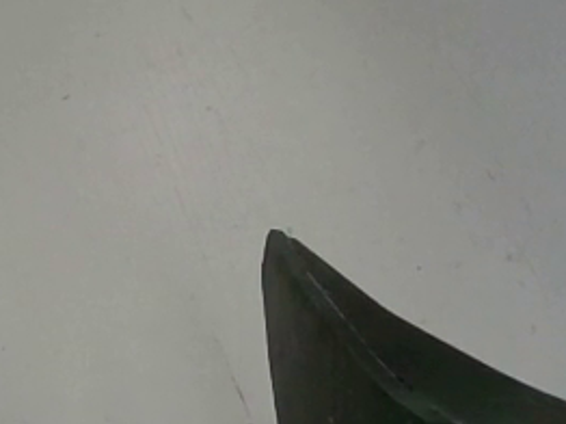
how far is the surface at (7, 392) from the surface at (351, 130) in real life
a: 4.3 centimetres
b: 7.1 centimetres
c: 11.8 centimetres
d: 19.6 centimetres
d
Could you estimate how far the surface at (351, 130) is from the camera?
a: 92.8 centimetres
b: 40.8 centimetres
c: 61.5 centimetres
b
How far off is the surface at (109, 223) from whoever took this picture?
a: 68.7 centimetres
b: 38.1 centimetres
b
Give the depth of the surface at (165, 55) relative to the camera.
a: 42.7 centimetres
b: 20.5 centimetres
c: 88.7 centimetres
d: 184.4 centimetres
a
